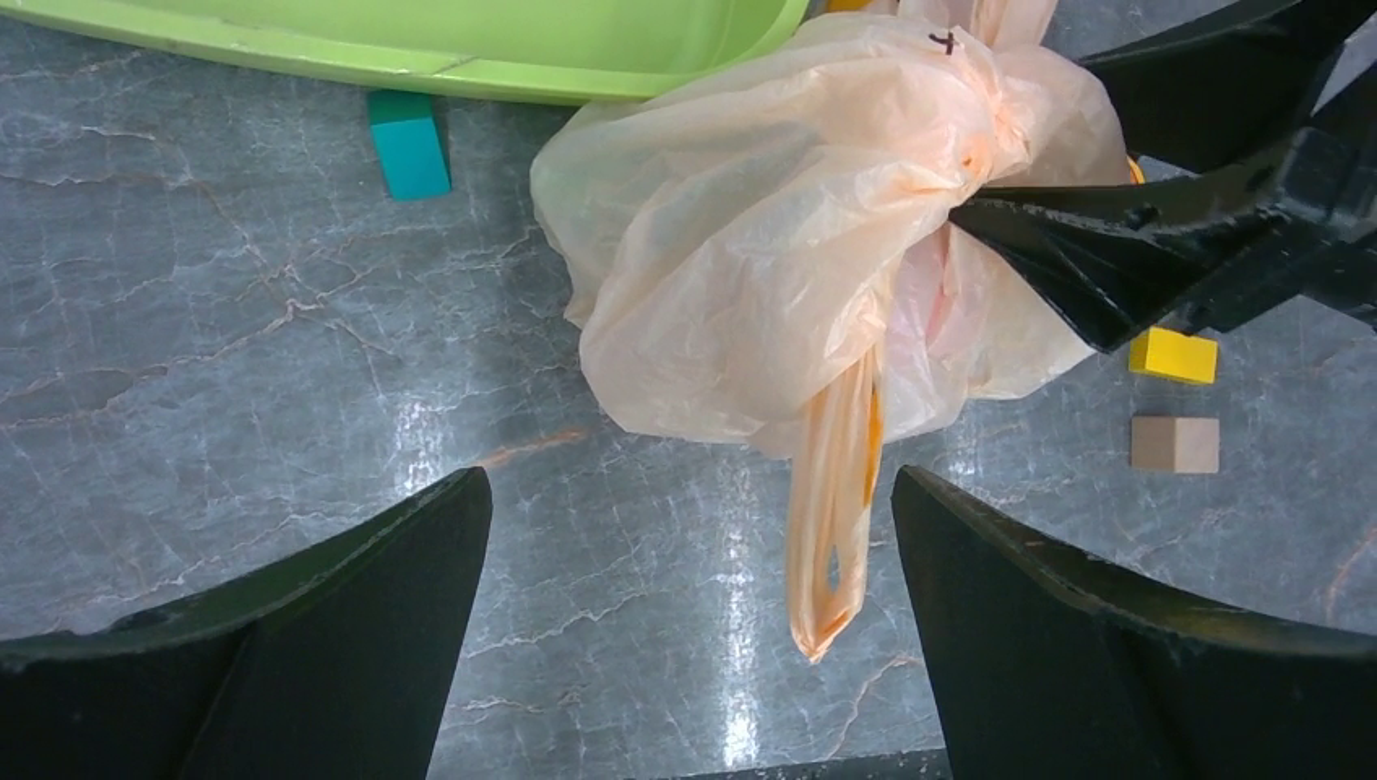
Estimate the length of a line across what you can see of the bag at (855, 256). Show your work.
Real size: about 18.7 cm
Edges: (641, 433), (1082, 70)
Size in pixels = sqrt((1082 - 641)^2 + (433 - 70)^2) = 571 px
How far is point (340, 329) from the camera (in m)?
0.304
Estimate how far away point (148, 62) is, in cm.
28.7
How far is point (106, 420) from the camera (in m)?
0.282
